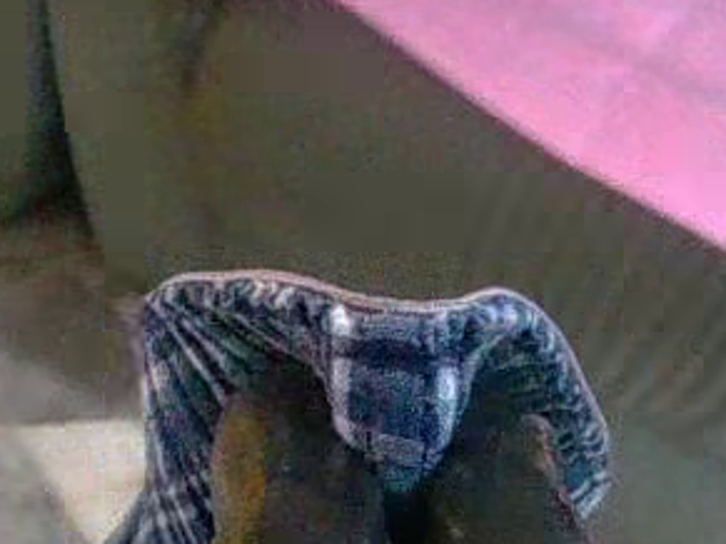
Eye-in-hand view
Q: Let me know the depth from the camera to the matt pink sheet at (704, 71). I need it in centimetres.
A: About 70.6 centimetres from the camera.
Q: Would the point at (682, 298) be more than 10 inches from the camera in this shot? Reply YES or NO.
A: YES.
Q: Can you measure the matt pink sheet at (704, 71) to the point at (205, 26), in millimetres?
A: I'd say 343 millimetres.
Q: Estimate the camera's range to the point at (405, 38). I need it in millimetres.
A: 640 millimetres or so.
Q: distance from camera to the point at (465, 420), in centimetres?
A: Approximately 7.9 centimetres.
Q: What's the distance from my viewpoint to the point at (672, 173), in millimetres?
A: 615 millimetres or so.
